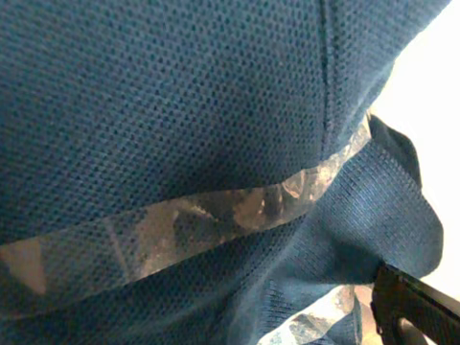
* **gripper lateral delta to the blue cloth at x=105, y=106:** Left: 21 mm.
* **the blue cloth at x=105, y=106 camera range:** 58 mm.
* **Up/down (gripper camera) from the gripper's centerline to the blue cloth at x=105, y=106:** Up.
